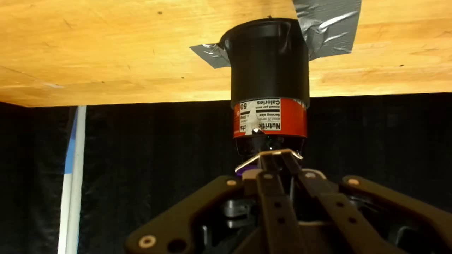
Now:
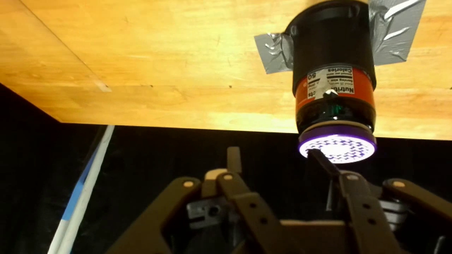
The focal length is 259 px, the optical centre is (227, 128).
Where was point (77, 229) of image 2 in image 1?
[81, 189]
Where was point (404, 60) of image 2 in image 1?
[349, 52]
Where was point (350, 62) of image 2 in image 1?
[277, 95]
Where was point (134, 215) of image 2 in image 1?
[128, 173]
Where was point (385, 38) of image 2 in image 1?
[324, 41]
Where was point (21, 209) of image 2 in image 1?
[23, 186]
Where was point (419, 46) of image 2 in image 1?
[362, 43]
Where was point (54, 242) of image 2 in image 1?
[63, 204]
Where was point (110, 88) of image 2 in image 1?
[62, 86]
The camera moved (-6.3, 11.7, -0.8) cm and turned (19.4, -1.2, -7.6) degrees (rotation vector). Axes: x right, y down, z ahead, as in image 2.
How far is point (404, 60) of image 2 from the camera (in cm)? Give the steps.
In image 1: (349, 52)
Lens distortion: small
Corrected for the turn = (349, 52) rotated by (-19.4, 1.2, 7.6) degrees = (355, 158)
Shift in y = 158 − 60 = 98 px
Pixels from centre = 158 − 128 = 30 px
Depth = (focal length × move down − pixels from centre × move ahead) ÷ shift = (259 × 11.7 − 30 × (-0.8)) ÷ 98 = (3030.3 − (-24)) ÷ 98 = 3054.3 ÷ 98 = 31.2 cm
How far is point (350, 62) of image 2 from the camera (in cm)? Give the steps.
In image 1: (277, 95)
Lens distortion: small
Corrected for the turn = (277, 95) rotated by (-19.4, 1.2, 7.6) degrees = (282, 191)
Shift in y = 191 − 62 = 129 px
Pixels from centre = 191 − 128 = 63 px
Depth = (focal length × move down − pixels from centre × move ahead) ÷ shift = (259 × 11.7 − 63 × (-0.8)) ÷ 129 = (3030.3 − (-50.4)) ÷ 129 = 3080.7 ÷ 129 = 23.9 cm
